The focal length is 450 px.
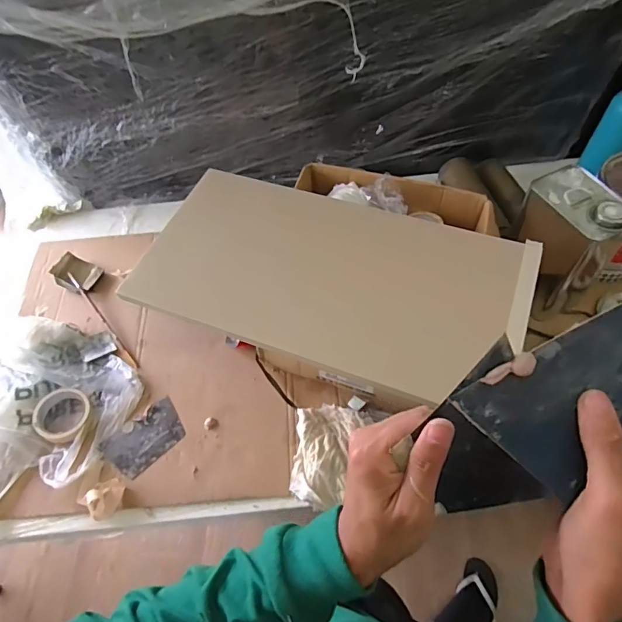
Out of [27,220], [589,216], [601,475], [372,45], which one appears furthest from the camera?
[27,220]

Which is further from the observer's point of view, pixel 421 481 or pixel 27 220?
pixel 27 220

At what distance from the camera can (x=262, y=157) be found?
43.13 inches

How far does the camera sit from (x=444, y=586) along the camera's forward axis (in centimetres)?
131.3

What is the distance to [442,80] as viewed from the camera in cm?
93.1

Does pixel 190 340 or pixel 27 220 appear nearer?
pixel 190 340

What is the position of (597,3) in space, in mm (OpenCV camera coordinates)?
(503, -540, 798)

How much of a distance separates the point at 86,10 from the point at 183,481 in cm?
81.4

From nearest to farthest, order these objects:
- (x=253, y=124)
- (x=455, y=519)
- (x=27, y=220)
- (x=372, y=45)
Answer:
(x=372, y=45) → (x=253, y=124) → (x=27, y=220) → (x=455, y=519)

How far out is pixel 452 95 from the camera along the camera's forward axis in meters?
0.959

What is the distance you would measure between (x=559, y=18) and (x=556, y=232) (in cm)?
38.4

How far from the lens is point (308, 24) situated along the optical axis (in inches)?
32.93

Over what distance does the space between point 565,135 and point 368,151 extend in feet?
1.500

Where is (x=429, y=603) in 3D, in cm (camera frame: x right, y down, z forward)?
(34.2, 84.4, 131.4)

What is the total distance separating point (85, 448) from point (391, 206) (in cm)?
70.2

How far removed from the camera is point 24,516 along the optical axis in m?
0.761

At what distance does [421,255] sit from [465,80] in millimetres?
370

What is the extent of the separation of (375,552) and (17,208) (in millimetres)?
1227

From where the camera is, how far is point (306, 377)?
0.864 m

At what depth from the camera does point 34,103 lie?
3.161 ft

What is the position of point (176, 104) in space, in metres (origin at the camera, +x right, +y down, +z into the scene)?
(-0.285, -0.436, 0.962)

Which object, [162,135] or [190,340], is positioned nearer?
[190,340]

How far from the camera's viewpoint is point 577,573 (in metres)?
0.268
